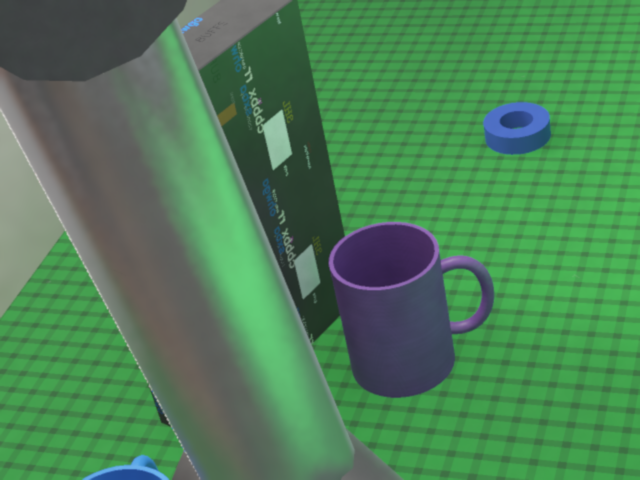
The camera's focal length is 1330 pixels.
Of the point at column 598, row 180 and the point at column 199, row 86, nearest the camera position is the point at column 199, row 86.
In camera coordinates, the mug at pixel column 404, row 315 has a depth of 96.7 cm.
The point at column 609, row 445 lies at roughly 93.8 cm from the camera.
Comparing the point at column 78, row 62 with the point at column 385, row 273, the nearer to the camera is the point at column 78, row 62.
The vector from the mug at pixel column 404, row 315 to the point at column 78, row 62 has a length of 53.2 cm.
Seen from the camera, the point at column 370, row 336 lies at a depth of 98.3 cm.
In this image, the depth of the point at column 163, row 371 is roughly 60.0 cm.
